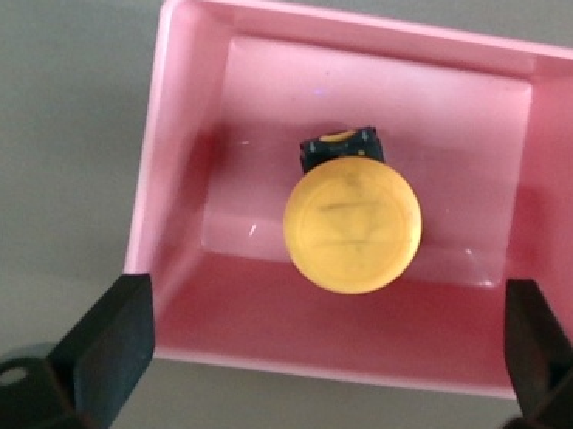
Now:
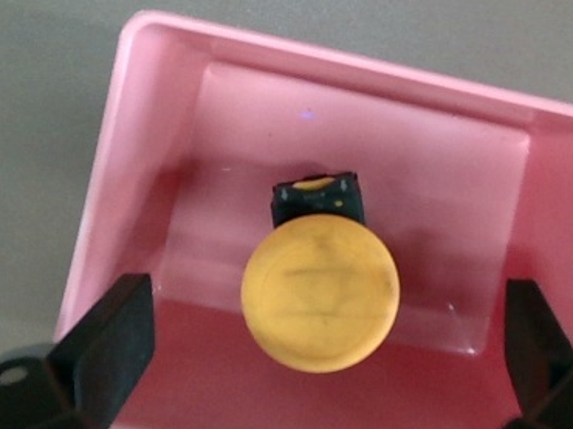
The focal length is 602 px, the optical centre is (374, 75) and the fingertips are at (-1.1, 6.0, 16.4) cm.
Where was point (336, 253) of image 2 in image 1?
[365, 188]
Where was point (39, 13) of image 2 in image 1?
[75, 1]
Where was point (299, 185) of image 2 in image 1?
[324, 138]
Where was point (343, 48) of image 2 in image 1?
[357, 12]
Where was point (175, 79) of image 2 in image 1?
[207, 52]
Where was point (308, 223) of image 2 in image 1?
[338, 165]
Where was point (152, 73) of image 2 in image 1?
[188, 45]
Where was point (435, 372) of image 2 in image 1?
[457, 302]
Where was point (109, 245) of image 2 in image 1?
[162, 199]
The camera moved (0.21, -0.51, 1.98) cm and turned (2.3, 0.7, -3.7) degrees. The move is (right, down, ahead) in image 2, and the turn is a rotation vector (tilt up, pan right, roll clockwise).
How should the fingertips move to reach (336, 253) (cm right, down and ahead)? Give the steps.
Match in image 1: (365, 188)
Lens distortion: small
Without the rotation = (365, 188) rotated by (-2.3, -0.7, 3.7) degrees = (349, 212)
Parallax in y = 212 - 253 = -41 px
Pixels from centre = 212 - 75 = 137 px
Depth = (focal length * move down - pixels from centre * move ahead) / parallax = (602 * (-0.51) - 137 * 1.98) / (-41) = (-307.02 - 271.26) / (-41) = -578.28 / (-41) = 14.1 cm
Right of the camera = (x - centre x) * depth / focal length = (336 - 374) * 14.1 / 602 = -0.9 cm
Down from the camera = (y - centre y) * depth / focal length = (253 - 75) * 14.1 / 602 = 4.2 cm
From the fingertips = (right, down, depth) - fingertips = (-0.9, 4.2, 14.1) - (-1.1, 6.0, 16.4) = (0.2, -1.8, -2.3) cm
Would the fingertips close on that exact spot? no
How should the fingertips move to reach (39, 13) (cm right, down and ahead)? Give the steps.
Match in image 1: (75, 1)
Lens distortion: small
Without the rotation = (75, 1) rotated by (-2.3, -0.7, 3.7) degrees = (72, 6)
Parallax in x = 72 - 39 = 33 px
Pixels from centre = 72 - 374 = -302 px
Depth = (focal length * move right - pixels from centre * move ahead) / parallax = (602 * 0.21 - (-302) * 1.98) / 33 = (126.42 - (-597.96)) / 33 = 724.38 / 33 = 22.0 cm
Right of the camera = (x - centre x) * depth / focal length = (39 - 374) * 22.0 / 602 = -12.2 cm
Down from the camera = (y - centre y) * depth / focal length = (13 - 75) * 22.0 / 602 = -2.3 cm
From the fingertips = (right, down, depth) - fingertips = (-12.2, -2.3, 22.0) - (-1.1, 6.0, 16.4) = (-11.1, -8.3, 5.6) cm
Would the fingertips close on that exact spot? no
